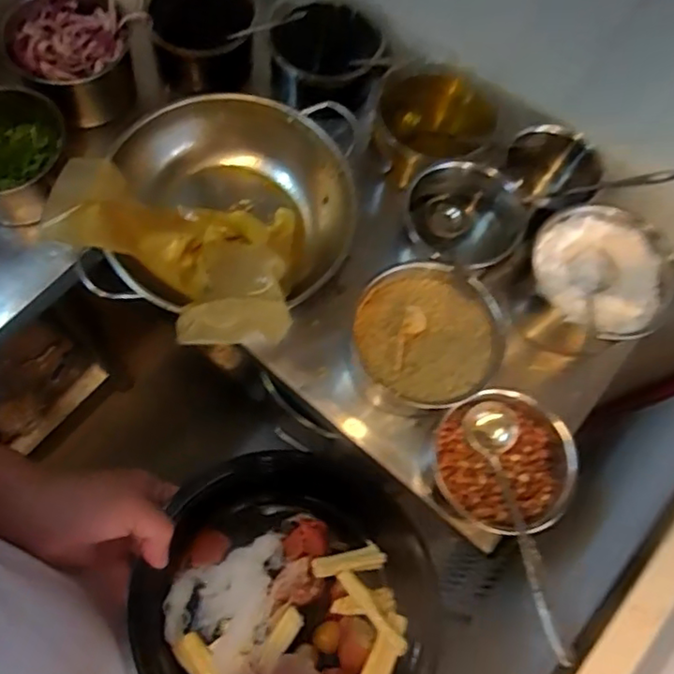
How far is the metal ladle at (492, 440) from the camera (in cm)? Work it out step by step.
Opposite edges: (470, 407), (572, 664)
Physical size: about 29.7 cm
Size in the image = sqrt((572 - 470)^2 + (664 - 407)^2) = 277 px
Focal length: about 610 px
Depth = focal length * physical size / size in the image = 610 * 29.7 / 277 = 65.4 cm
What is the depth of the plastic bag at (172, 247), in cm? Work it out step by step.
Opposite edges: (40, 227), (285, 294)
Physical size: about 32.6 cm
Size in the image = sqrt((285 - 40)^2 + (294 - 227)^2) = 254 px
Depth = focal length * physical size / size in the image = 610 * 32.6 / 254 = 78.3 cm
